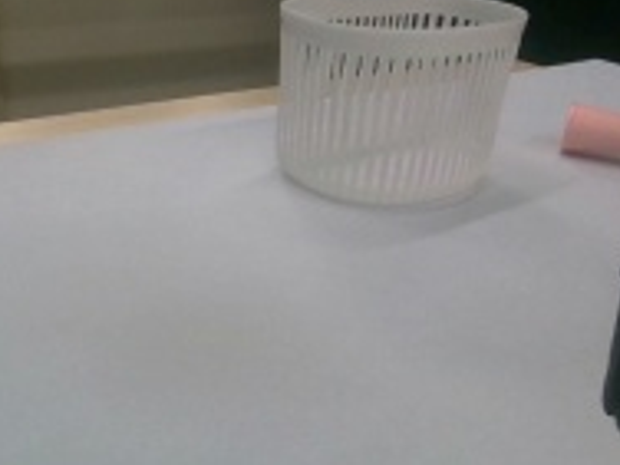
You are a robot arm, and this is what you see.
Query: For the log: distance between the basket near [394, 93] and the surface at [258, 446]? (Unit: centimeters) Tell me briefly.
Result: Close to 19.4 cm.
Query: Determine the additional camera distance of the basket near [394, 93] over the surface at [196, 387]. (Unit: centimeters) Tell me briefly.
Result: 10.8 cm more distance.
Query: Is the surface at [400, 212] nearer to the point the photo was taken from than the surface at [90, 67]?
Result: Yes
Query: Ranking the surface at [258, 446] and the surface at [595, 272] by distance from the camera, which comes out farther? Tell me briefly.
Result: The farther one is the surface at [595, 272].
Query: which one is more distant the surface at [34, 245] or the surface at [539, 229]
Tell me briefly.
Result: the surface at [539, 229]
